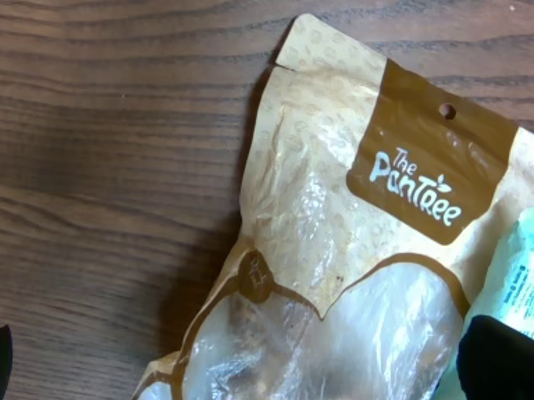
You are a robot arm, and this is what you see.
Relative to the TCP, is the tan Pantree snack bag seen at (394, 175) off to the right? yes
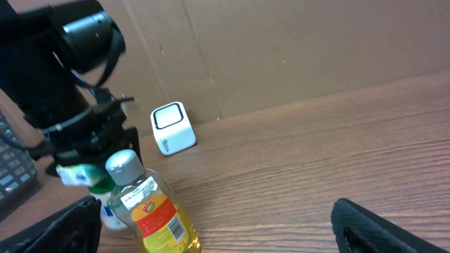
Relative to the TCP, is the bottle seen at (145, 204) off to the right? no
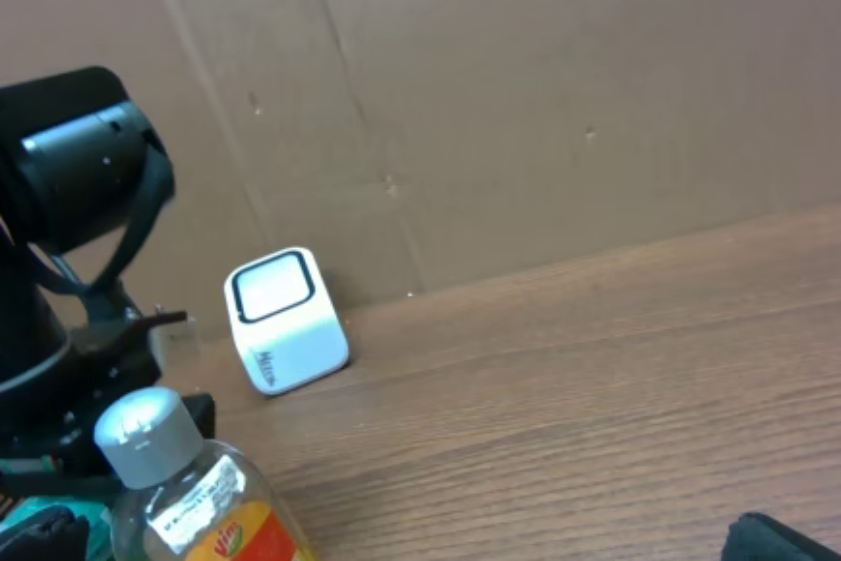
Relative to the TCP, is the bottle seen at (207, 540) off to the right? no
